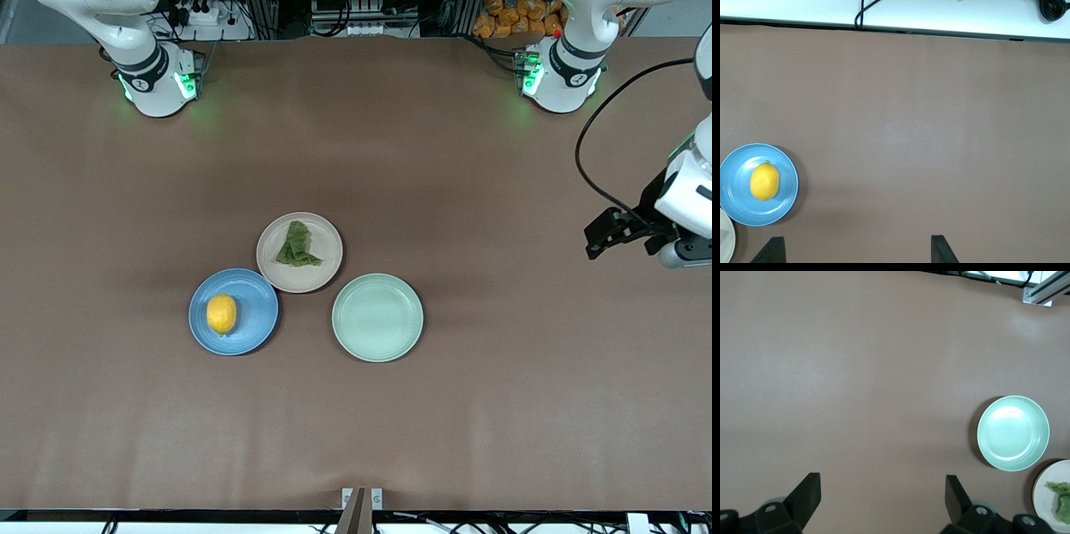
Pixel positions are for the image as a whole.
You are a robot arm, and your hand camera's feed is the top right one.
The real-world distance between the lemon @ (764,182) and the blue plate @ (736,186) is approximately eleven centimetres.
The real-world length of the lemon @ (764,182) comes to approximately nine centimetres.
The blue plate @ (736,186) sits sixty-one centimetres from the camera.
